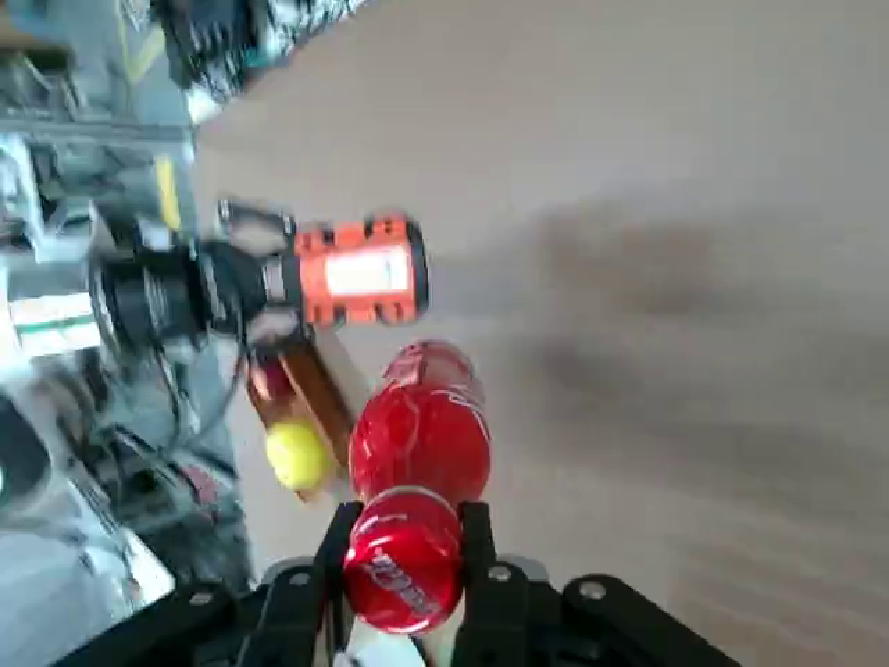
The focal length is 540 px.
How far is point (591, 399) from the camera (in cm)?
53.6
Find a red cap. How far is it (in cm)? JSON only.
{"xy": [403, 559], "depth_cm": 11.5}
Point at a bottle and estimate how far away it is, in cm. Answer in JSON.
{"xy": [421, 438], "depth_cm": 16.7}
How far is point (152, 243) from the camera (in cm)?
37.4
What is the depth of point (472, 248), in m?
0.62
